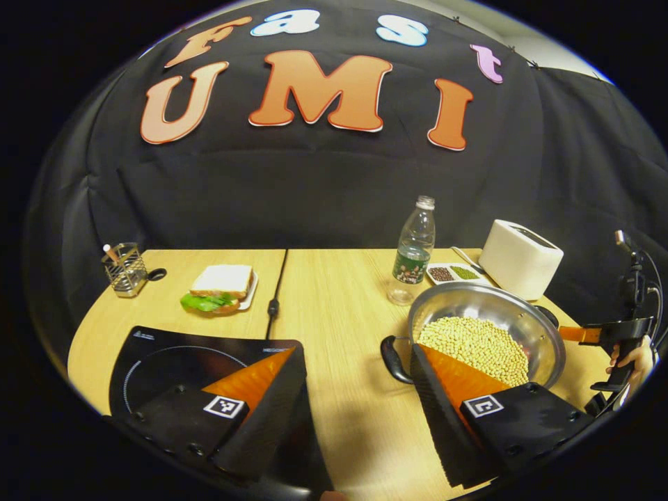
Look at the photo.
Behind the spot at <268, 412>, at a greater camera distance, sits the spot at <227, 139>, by 37.2cm.
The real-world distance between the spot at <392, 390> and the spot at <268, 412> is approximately 22.6cm.
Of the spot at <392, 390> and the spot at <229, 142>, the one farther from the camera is the spot at <229, 142>.
